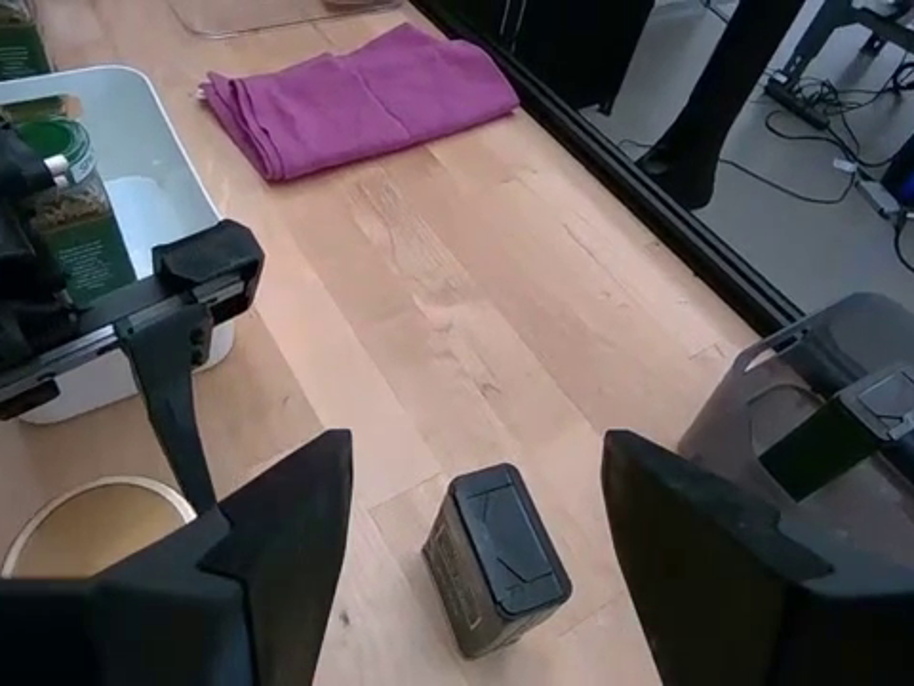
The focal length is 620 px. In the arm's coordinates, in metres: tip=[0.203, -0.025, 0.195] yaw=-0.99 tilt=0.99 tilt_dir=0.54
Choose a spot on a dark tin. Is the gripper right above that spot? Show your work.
Dark tin: pixel (499, 561)
Where the gripper would land: (410, 661)
Error right in the picture ≈ 0.029 m
Error up in the picture ≈ 0.022 m
Picture right, in the arm's axes = (cos(yaw), sin(yaw)) = (cos(-0.99), sin(-0.99)) = (0.549, -0.836)
Picture up, in the arm's axes = (-sin(yaw), cos(yaw)) = (0.836, 0.549)
Move = error right × picture right + error up × picture up = 0.029 × (0.549, -0.836) + 0.022 × (0.836, 0.549) = (0.034, -0.012) m
Goal = tip + move = (0.203, -0.025) + (0.034, -0.012) = (0.237, -0.037) m
Length of the move = √(0.034² + (-0.012)²) = 0.036 m
Lined up (within 0.02 m)? 0.036 ≥ 0.02, so no
